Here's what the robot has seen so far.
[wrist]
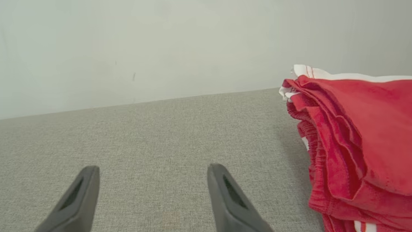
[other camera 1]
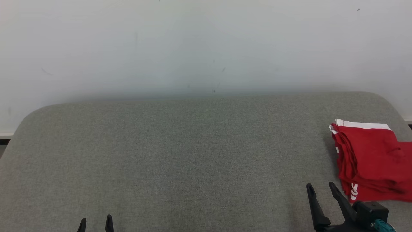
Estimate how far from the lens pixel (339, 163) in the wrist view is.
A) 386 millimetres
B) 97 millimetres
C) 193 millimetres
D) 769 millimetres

C

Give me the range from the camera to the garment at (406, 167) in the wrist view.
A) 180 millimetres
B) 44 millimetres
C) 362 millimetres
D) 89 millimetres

A

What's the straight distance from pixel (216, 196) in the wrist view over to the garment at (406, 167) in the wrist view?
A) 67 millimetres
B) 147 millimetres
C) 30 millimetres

B

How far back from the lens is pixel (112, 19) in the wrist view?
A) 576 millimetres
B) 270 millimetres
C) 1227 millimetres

A

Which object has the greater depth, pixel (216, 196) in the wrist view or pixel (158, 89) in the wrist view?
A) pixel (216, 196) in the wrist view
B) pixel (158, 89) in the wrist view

B

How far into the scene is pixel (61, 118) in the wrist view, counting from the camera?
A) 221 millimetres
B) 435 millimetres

B

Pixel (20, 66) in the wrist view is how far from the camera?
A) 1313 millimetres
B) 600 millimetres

B

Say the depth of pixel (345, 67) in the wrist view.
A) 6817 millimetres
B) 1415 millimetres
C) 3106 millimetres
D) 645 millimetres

D

